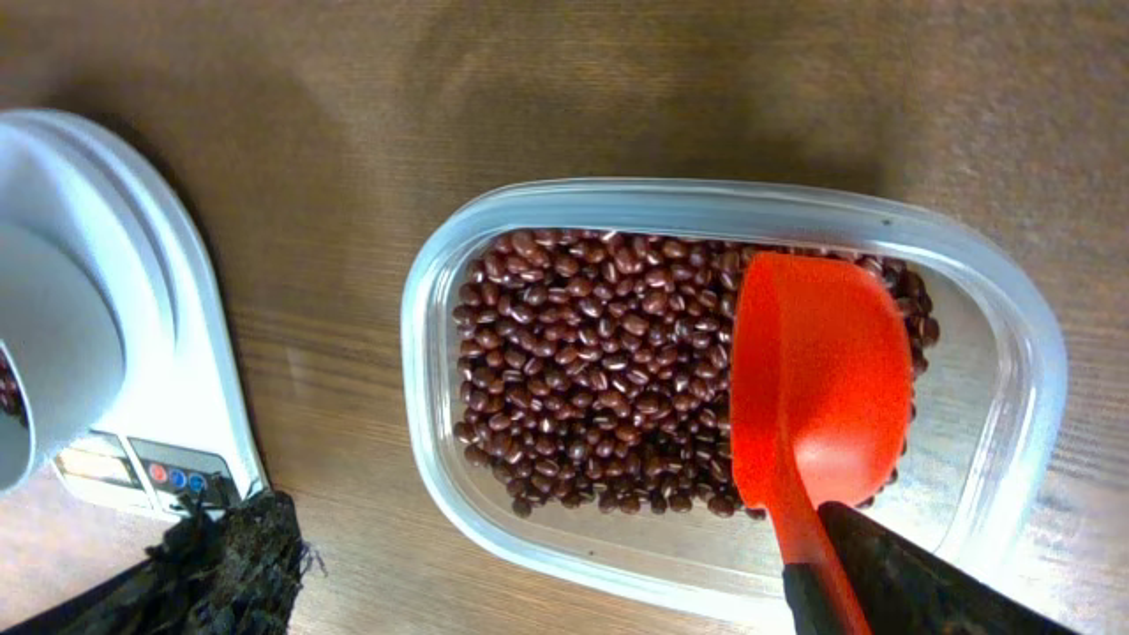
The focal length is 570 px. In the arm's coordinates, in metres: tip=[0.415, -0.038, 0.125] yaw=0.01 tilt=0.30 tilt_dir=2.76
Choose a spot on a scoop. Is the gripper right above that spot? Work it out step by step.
Scoop: pixel (821, 376)
Spot straight below the gripper: (640, 344)
Gap right in the image ~ 0.043 m
Gap up in the image ~ 0.017 m (measured parallel to the ground, though from here the point appears below the landing spot)
Image right, in the arm's axes = (cos(yaw), sin(yaw)) = (cos(0.01), sin(0.01)) = (1.000, 0.010)
Image up, in the arm's axes = (-sin(yaw), cos(yaw)) = (-0.010, 1.000)
Move = gap right * image right + gap up * image up = 0.043 * (1.000, 0.010) + 0.017 * (-0.010, 1.000) = (0.043, 0.017) m
New position = tip + move = (0.415, -0.038) + (0.043, 0.017) = (0.458, -0.021) m
Distance to move = sqrt(0.043**2 + 0.017**2) = 0.046 m
Lined up (within 0.02 m)? 0.046 >= 0.02, so no
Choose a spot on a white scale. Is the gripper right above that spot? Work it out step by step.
White scale: pixel (166, 448)
Spot straight below the gripper: (640, 344)
Gap right in the image ~ -0.248 m
Gap up in the image ~ -0.098 m
Image right, in the arm's axes = (cos(yaw), sin(yaw)) = (cos(0.01), sin(0.01)) = (1.000, 0.010)
Image up, in the arm's axes = (-sin(yaw), cos(yaw)) = (-0.010, 1.000)
Move = gap right * image right + gap up * image up = -0.248 * (1.000, 0.010) + (-0.098) * (-0.010, 1.000) = (-0.247, -0.100) m
New position = tip + move = (0.415, -0.038) + (-0.247, -0.100) = (0.168, -0.138) m
Distance to move = sqrt((-0.247)**2 + (-0.100)**2) = 0.266 m
Lined up (within 0.02 m)? 0.266 >= 0.02, so no
